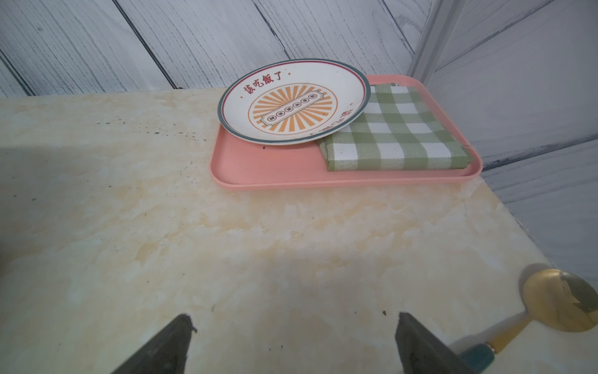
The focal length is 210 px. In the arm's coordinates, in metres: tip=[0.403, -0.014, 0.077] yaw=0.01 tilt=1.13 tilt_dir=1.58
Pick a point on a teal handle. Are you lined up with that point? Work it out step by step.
Teal handle: pixel (478, 356)
Where the gripper would land, going straight down: (295, 338)
Gap right in the image ≈ 0.124 m
Gap up in the image ≈ -0.009 m
Image right, in the arm's axes = (cos(yaw), sin(yaw)) = (cos(0.01), sin(0.01)) = (1.000, 0.010)
Image up, in the arm's axes = (-sin(yaw), cos(yaw)) = (-0.010, 1.000)
Move = gap right · image right + gap up · image up = 0.124 · (1.000, 0.010) + (-0.009) · (-0.010, 1.000) = (0.124, -0.008) m
Goal = tip + move = (0.403, -0.014) + (0.124, -0.008) = (0.527, -0.022) m
Distance to move = √(0.124² + (-0.008)²) = 0.124 m
Lined up (within 0.02 m)? 0.124 ≥ 0.02, so no
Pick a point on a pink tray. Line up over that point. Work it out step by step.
Pink tray: pixel (246, 166)
Where the gripper would land, going straight down: (295, 338)
Gap right in the image ≈ -0.056 m
Gap up in the image ≈ 0.153 m
Image right, in the arm's axes = (cos(yaw), sin(yaw)) = (cos(0.01), sin(0.01)) = (1.000, 0.010)
Image up, in the arm's axes = (-sin(yaw), cos(yaw)) = (-0.010, 1.000)
Move = gap right · image right + gap up · image up = -0.056 · (1.000, 0.010) + 0.153 · (-0.010, 1.000) = (-0.058, 0.152) m
Goal = tip + move = (0.403, -0.014) + (-0.058, 0.152) = (0.345, 0.138) m
Distance to move = √((-0.058)² + 0.152²) = 0.163 m
Already lined up (within 0.02 m)? 0.163 ≥ 0.02, so no
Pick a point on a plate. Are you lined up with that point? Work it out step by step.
Plate: pixel (296, 100)
Where the gripper would land, going straight down: (295, 338)
Gap right in the image ≈ 0.000 m
Gap up in the image ≈ 0.258 m
Image right, in the arm's axes = (cos(yaw), sin(yaw)) = (cos(0.01), sin(0.01)) = (1.000, 0.010)
Image up, in the arm's axes = (-sin(yaw), cos(yaw)) = (-0.010, 1.000)
Move = gap right · image right + gap up · image up = 0.000 · (1.000, 0.010) + 0.258 · (-0.010, 1.000) = (-0.003, 0.258) m
Goal = tip + move = (0.403, -0.014) + (-0.003, 0.258) = (0.400, 0.244) m
Distance to move = √((-0.003)² + 0.258²) = 0.258 m
Lined up (within 0.02 m)? 0.258 ≥ 0.02, so no
